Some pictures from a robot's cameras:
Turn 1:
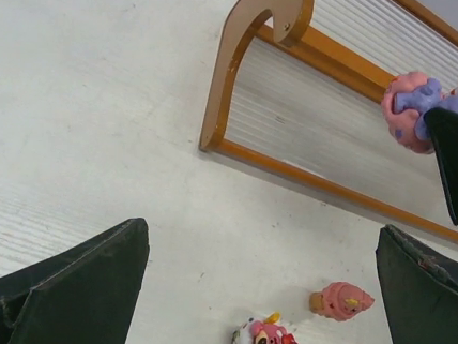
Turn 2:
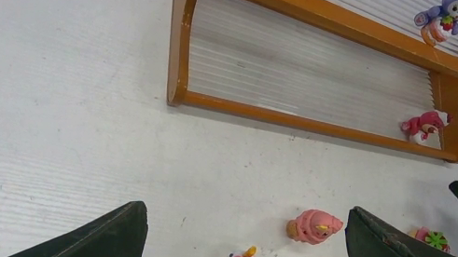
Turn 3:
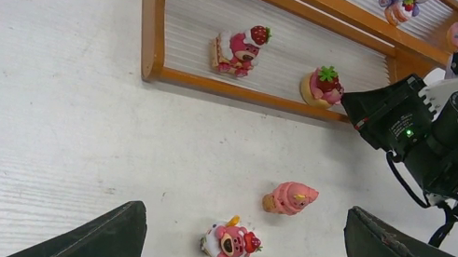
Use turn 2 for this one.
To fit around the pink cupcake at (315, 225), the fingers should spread 3.7 centimeters.
